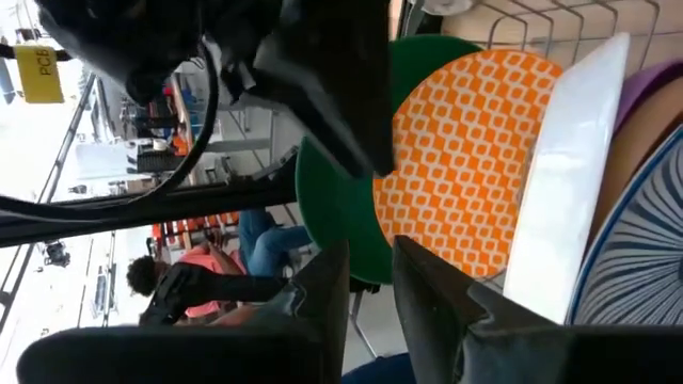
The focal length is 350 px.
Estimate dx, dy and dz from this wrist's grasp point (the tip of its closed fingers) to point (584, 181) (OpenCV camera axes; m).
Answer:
(0.105, -0.023, 0.056)

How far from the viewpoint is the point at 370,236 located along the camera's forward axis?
0.367 m

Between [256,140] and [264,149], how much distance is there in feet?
0.390

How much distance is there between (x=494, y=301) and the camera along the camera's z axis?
0.065 m

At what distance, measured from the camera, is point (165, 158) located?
120.84 inches

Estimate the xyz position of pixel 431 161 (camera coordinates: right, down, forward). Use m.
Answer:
(0.077, -0.025, 0.299)

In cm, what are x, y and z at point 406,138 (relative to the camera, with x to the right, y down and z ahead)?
(5.4, -4.4, 29.0)

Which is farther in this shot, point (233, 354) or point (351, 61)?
point (351, 61)

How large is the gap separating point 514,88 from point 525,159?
6.1cm

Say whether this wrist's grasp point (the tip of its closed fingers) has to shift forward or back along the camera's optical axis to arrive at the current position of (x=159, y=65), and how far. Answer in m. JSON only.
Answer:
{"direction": "forward", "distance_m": 0.038}

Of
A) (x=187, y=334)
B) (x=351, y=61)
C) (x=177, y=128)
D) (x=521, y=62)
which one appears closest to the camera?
(x=187, y=334)

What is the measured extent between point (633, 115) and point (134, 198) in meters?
0.457

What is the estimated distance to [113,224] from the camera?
0.410 metres

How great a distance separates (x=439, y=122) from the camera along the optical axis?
0.944ft

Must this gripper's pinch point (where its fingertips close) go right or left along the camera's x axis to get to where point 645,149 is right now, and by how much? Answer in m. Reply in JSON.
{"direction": "right", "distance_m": 0.125}

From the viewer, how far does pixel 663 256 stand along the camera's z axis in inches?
6.75

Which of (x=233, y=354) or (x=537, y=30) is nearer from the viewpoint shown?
(x=233, y=354)

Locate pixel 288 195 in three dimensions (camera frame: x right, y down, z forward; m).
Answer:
(-0.075, 0.007, 0.494)

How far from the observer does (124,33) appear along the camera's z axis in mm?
132

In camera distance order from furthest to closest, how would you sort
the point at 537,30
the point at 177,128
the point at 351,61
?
the point at 177,128, the point at 537,30, the point at 351,61

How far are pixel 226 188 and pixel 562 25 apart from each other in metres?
0.417

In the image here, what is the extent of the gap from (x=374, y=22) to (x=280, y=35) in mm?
39

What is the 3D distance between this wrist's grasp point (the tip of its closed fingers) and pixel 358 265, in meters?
0.258

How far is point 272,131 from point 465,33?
3205mm

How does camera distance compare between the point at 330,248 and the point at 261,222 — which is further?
the point at 261,222

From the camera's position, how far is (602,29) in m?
0.301

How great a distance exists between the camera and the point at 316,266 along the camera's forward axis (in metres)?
0.081
